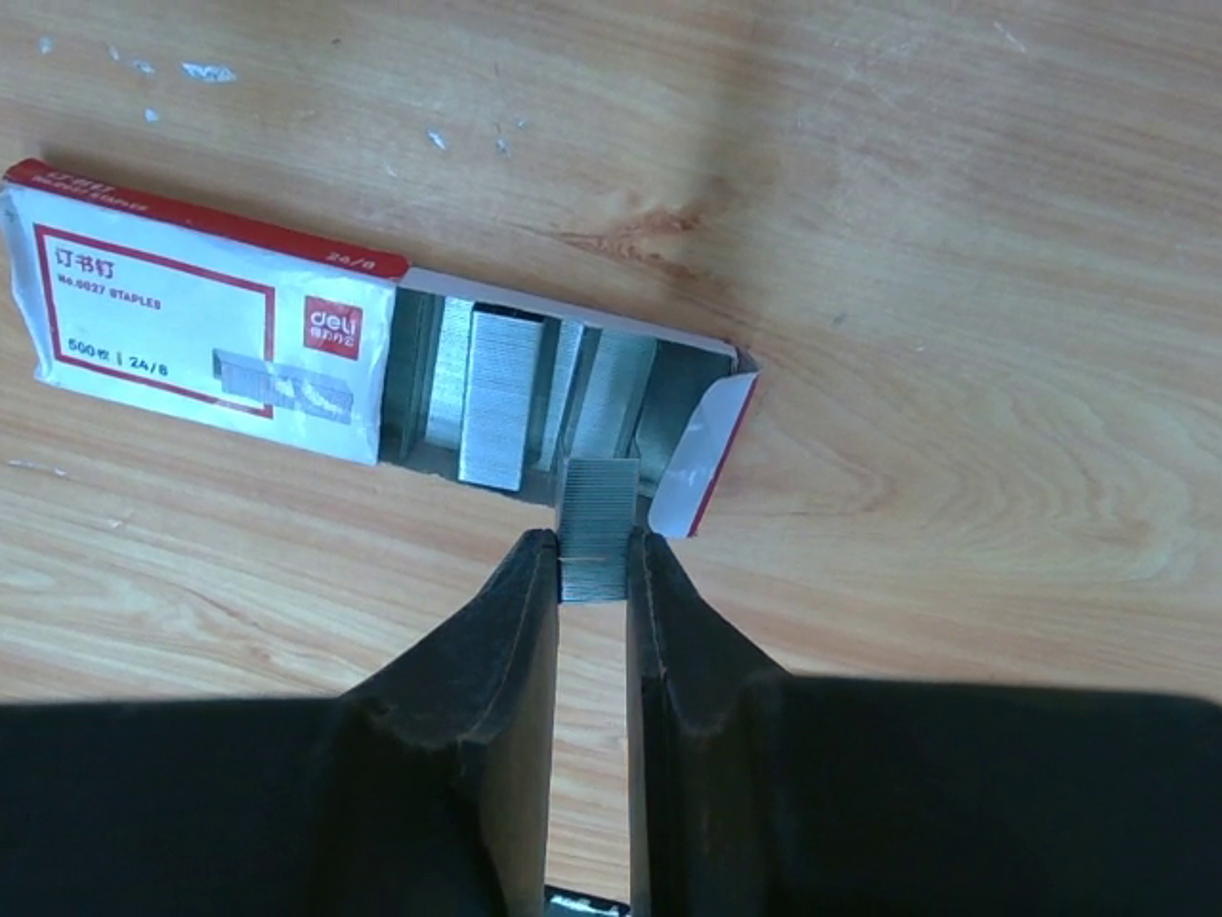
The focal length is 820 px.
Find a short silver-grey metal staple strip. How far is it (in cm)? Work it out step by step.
Position in the image: (596, 509)
Opposite edges: (594, 601), (599, 458)
Span in pixels = sqrt((599 - 594)**2 + (601 - 458)**2) = 143 px
Real span ~ 2.5 cm
Depth = focal length * real span / span in pixels = 820 * 2.5 / 143 = 14.3 cm
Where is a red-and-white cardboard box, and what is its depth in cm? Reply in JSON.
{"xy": [197, 335], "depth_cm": 14.4}
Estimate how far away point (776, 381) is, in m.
0.149
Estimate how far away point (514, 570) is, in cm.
12.1
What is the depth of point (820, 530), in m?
0.165
